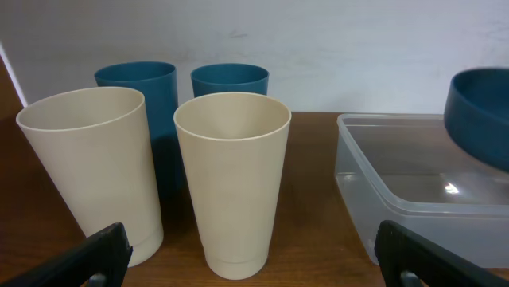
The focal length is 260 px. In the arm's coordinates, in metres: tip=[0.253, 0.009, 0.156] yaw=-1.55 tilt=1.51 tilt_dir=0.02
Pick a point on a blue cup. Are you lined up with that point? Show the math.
Blue cup: at (135, 72)
Spot straight below the gripper: below the image
Error right in the image ≈ -0.155 m
Error up in the image ≈ 0.265 m
Image right, in the arm's axes = (cos(yaw), sin(yaw)) = (cos(-1.55), sin(-1.55)) = (0.021, -1.000)
Image up, in the arm's axes = (-sin(yaw), cos(yaw)) = (1.000, 0.021)
Move = error right · image right + error up · image up = -0.155 · (0.021, -1.000) + 0.265 · (1.000, 0.021) = (0.262, 0.161) m
Target = tip + move = (0.253, 0.009) + (0.262, 0.161) = (0.515, 0.170) m
Length of the move = √(0.262² + 0.161²) = 0.308 m
Lined up (within 0.02 m)? 0.308 ≥ 0.02, so no
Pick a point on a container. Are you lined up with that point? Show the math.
Container: at (414, 182)
Spot straight below the gripper: below the image
Error right in the image ≈ 0.250 m
Error up in the image ≈ 0.251 m
Image right, in the arm's axes = (cos(yaw), sin(yaw)) = (cos(-1.55), sin(-1.55)) = (0.021, -1.000)
Image up, in the arm's axes = (-sin(yaw), cos(yaw)) = (1.000, 0.021)
Move = error right · image right + error up · image up = 0.250 · (0.021, -1.000) + 0.251 · (1.000, 0.021) = (0.256, -0.245) m
Target = tip + move = (0.253, 0.009) + (0.256, -0.245) = (0.509, -0.236) m
Length of the move = √(0.256² + (-0.245)²) = 0.354 m
Lined up (within 0.02 m)? 0.354 ≥ 0.02, so no
